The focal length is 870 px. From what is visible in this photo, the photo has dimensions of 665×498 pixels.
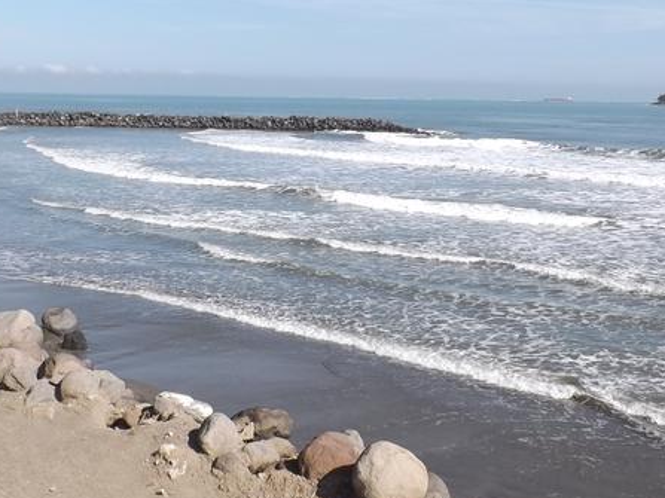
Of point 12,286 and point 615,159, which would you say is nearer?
point 12,286

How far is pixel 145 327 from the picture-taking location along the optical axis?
1107cm

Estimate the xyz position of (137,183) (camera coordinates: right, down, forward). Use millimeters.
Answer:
(-6248, -2098, 27554)

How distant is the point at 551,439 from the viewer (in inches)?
308

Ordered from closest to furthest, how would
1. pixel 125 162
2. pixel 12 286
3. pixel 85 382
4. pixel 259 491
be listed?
pixel 259 491, pixel 85 382, pixel 12 286, pixel 125 162

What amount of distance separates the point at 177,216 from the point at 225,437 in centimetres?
1404

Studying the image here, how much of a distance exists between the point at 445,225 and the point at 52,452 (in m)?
13.2

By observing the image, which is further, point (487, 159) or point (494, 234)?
point (487, 159)

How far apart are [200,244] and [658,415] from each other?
10.1 m

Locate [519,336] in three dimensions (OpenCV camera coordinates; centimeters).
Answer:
(225, 106, 1077)

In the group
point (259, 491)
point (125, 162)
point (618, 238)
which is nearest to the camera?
point (259, 491)

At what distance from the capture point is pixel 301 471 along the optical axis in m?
6.44

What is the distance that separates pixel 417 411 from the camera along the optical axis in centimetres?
840

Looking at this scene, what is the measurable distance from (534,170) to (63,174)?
650 inches

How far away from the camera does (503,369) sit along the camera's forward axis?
377 inches

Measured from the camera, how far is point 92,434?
278 inches

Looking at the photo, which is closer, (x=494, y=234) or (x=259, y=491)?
(x=259, y=491)

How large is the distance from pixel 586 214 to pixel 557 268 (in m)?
6.22

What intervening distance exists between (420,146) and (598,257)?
31666mm

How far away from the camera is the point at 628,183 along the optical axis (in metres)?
26.9

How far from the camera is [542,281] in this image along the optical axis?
13.6 metres

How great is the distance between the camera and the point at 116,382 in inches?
309

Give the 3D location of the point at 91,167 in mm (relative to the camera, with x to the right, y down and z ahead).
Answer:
(-9219, -3131, 32745)
